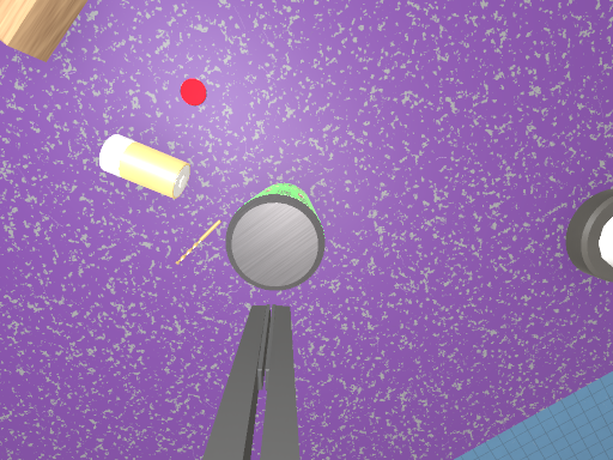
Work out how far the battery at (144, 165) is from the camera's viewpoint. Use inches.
9.8 inches.
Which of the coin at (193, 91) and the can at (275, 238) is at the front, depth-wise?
The can.
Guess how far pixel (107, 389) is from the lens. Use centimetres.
32.2 centimetres.
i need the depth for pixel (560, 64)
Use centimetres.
27.7 centimetres.
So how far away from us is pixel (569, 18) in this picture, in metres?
0.270 metres.
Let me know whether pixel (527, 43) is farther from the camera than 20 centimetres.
Yes.
